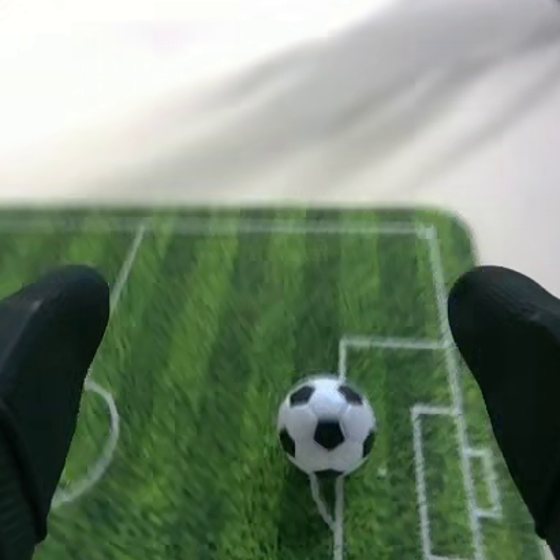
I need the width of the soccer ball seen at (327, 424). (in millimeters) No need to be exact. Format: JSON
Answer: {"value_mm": 21}
